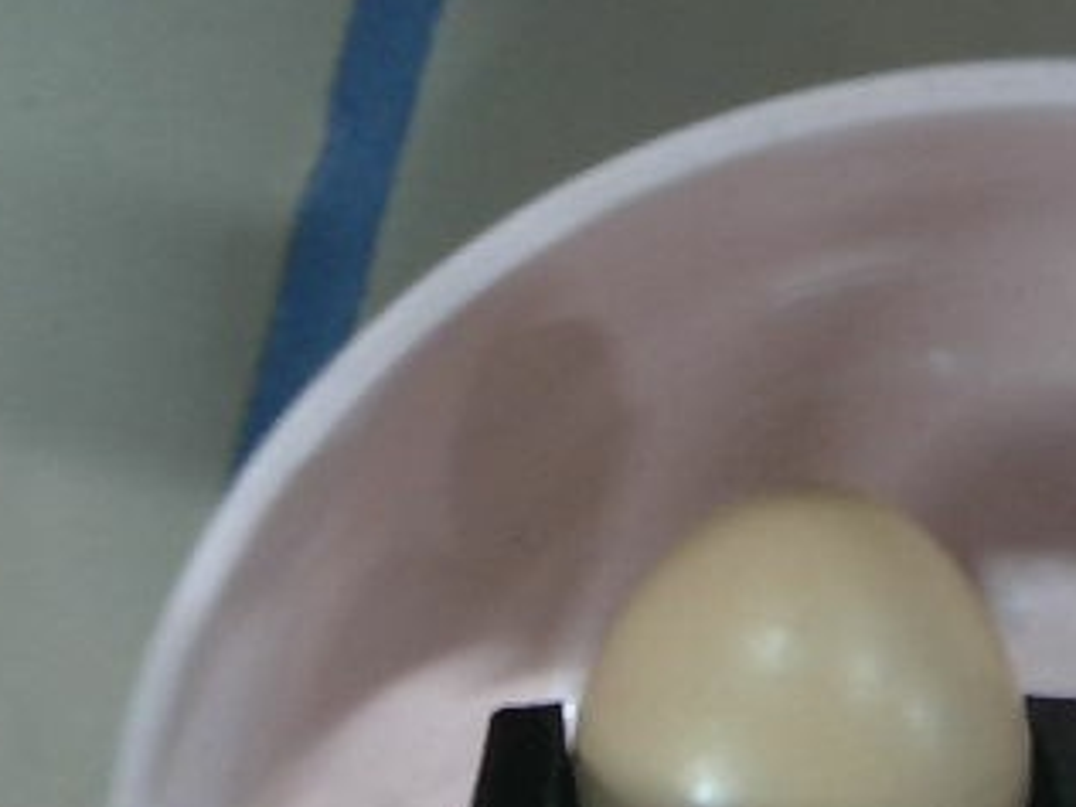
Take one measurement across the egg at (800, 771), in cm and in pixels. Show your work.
Real span ≈ 4.0 cm
Edge pixels: (577, 771), (1026, 771)
Apparent span = 1026 - 577 = 449 px
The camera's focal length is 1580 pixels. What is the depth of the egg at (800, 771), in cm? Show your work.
Distance = focal length · real span / apparent span = 1580 · 4.0 / 449 = 14.1 cm
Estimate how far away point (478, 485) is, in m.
0.160
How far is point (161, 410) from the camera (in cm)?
19.0
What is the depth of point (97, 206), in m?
0.186
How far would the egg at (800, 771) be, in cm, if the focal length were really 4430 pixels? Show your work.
Distance = focal length · real span / apparent span = 4430 · 4.0 / 449 = 39.5 cm
